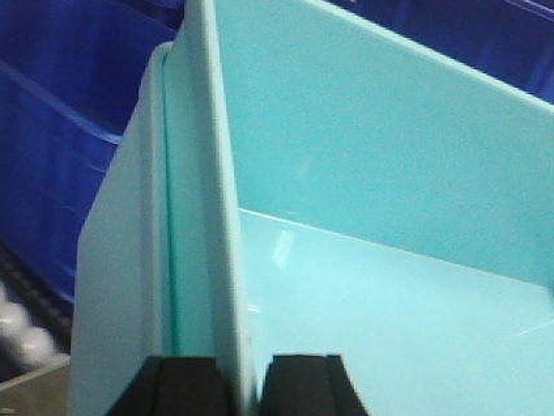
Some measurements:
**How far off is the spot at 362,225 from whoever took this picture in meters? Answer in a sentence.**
The spot at 362,225 sits about 0.290 metres away.

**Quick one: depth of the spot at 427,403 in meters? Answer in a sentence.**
The spot at 427,403 sits about 0.258 metres away.

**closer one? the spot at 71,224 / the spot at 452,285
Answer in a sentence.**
The spot at 452,285 is the nearer one.

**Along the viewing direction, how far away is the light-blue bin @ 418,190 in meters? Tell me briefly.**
Maybe 0.280 metres.

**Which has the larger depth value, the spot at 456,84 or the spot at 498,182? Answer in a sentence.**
The spot at 498,182 is farther.

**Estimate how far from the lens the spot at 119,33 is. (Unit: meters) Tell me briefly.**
Around 0.882 metres.

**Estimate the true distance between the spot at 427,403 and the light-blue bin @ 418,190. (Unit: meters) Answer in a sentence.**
That's roughly 0.086 metres.

